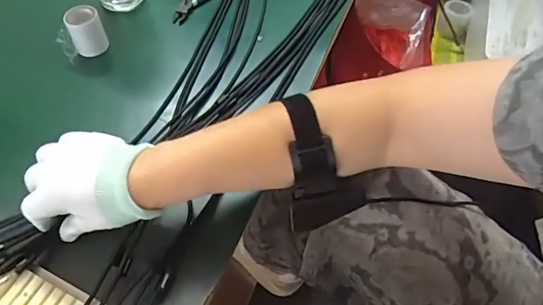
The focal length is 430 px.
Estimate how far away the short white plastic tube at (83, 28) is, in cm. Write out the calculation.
Endpoints: (75, 5), (97, 56)
True size ≈ 7.2 cm
Size in pixels = sqrt((97 - 75)^2 + (56 - 5)^2) = 56 px
Depth = focal length * true size / size in pixels = 430 * 7.2 / 56 = 55.3 cm
